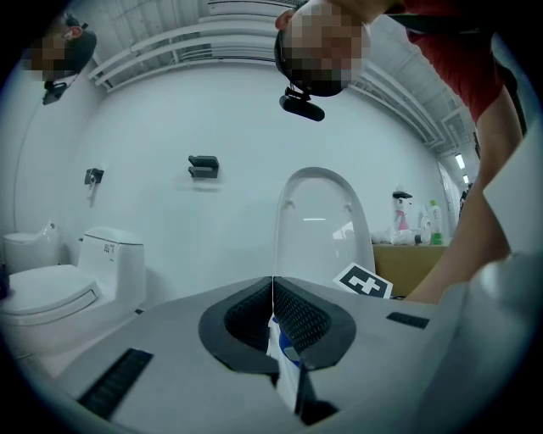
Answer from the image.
The estimated depth of the point at (176,153) from the camera is 74.8 centimetres.
The depth of the point at (301,209) is 50.5 centimetres.
Comparing the point at (162,255) with the point at (302,154), the object at greater depth is the point at (302,154).
The Euclidean distance from the point at (192,130) to the point at (301,209) measures 101.1 centimetres.
Measured in 3D, the distance from the point at (162,255) to the point at (302,154) is 118.7 centimetres.
The distance between the lens and the point at (219,247) is 70.7 centimetres.
The camera is separated from the point at (192,130) by 79.1 centimetres.
Judging by eye, the point at (213,120) is 82.9 centimetres from the camera.
